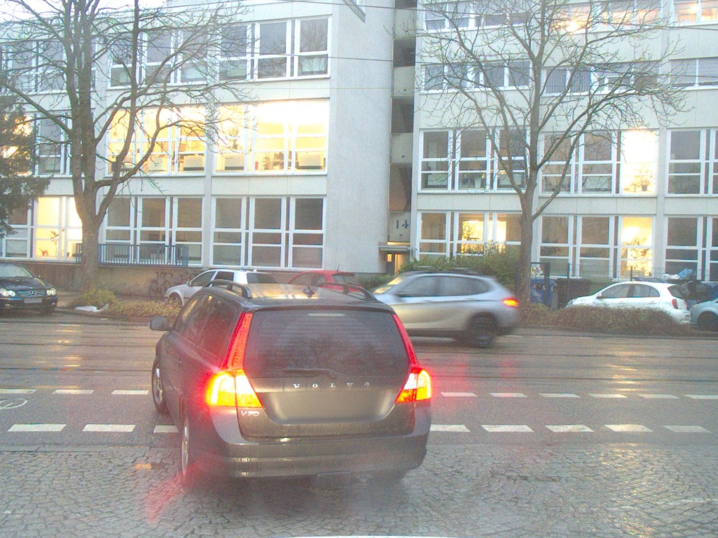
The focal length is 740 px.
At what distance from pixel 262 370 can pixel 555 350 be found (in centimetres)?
1174

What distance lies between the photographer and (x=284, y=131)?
2988 centimetres

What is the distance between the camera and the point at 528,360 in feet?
44.1

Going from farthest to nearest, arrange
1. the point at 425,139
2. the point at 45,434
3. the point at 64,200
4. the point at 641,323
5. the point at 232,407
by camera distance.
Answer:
the point at 425,139, the point at 64,200, the point at 641,323, the point at 45,434, the point at 232,407

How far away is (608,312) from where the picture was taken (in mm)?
21844

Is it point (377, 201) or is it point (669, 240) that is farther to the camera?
point (669, 240)

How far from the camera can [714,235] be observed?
121ft

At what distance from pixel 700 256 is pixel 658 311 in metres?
13.3

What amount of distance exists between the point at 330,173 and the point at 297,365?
24.7 metres

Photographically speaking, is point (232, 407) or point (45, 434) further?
point (45, 434)

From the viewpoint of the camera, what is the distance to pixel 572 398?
9803 millimetres

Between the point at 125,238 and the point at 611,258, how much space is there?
22.7 m

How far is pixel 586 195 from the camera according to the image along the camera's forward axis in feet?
113

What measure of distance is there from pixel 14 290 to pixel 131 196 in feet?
45.2

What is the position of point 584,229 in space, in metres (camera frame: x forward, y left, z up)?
(39.44, -12.00, 2.02)

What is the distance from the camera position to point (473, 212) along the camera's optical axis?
3462 centimetres

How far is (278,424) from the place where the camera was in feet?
15.9

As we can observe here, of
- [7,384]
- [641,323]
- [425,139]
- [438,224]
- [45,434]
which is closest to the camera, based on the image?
[45,434]

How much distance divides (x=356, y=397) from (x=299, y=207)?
32.0 m

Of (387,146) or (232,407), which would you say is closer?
(232,407)

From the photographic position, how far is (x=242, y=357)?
16.1 feet

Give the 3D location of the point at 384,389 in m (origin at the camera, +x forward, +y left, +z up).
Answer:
(5.11, -0.17, -0.80)

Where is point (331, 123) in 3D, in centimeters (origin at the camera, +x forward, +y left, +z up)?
(2928, 112, 554)
